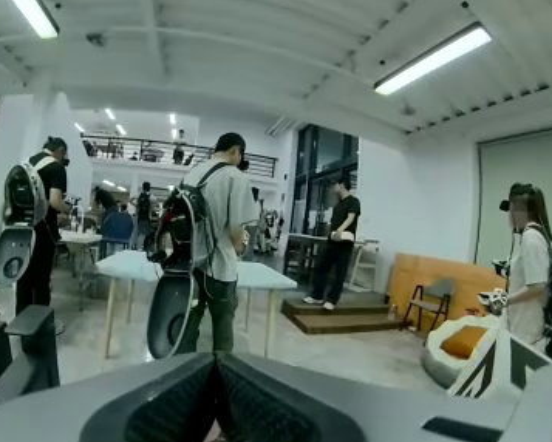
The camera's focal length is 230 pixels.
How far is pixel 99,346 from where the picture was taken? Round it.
About 1.42 m from the camera.
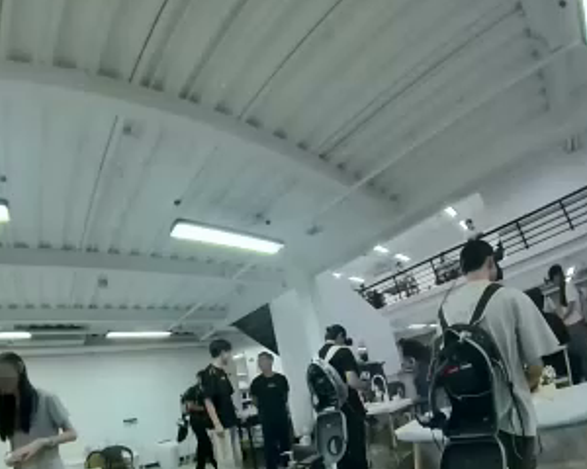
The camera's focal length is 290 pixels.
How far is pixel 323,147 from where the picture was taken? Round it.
About 2.67 m from the camera.
